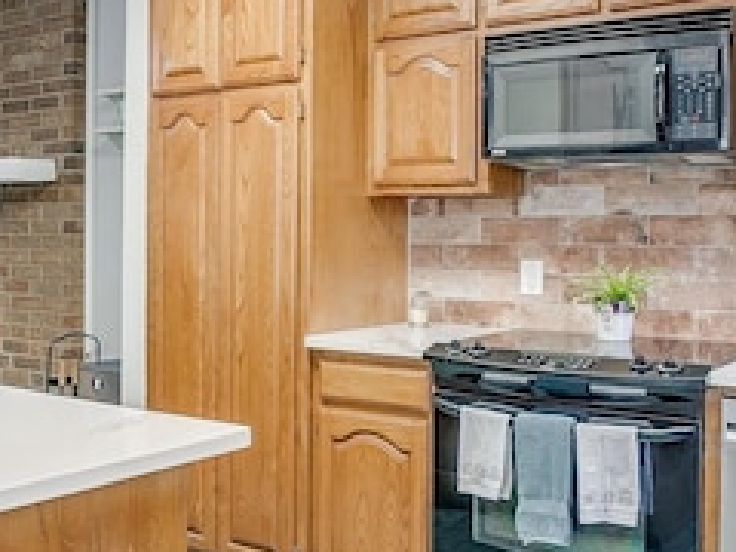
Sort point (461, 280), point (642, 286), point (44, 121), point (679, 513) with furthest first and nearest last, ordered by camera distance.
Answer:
1. point (44, 121)
2. point (461, 280)
3. point (642, 286)
4. point (679, 513)

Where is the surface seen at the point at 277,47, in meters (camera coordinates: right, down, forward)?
(-0.31, -0.78, 3.29)

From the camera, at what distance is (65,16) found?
4.77 m

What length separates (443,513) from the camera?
2978mm

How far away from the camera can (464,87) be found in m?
3.26

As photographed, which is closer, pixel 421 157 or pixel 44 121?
pixel 421 157

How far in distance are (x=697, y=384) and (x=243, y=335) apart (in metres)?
1.53

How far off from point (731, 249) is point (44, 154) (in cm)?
329

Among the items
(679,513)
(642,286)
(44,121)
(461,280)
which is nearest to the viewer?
(679,513)

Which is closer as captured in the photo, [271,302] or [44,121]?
[271,302]

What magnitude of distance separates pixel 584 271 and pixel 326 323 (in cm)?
89

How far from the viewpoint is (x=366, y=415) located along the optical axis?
10.3ft

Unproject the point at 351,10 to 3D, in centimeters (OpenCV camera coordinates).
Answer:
(-6, -93, 340)

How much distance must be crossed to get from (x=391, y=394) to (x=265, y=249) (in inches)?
26.2

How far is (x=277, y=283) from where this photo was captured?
130 inches

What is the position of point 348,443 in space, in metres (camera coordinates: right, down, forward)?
(-0.07, 0.54, 3.20)

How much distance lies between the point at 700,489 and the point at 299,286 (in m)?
1.38

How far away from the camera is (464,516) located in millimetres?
2935

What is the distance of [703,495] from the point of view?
2.55 metres

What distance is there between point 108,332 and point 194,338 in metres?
1.31

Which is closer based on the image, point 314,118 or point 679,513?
point 679,513

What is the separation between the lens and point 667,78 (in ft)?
9.23

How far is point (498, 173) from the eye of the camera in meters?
3.31
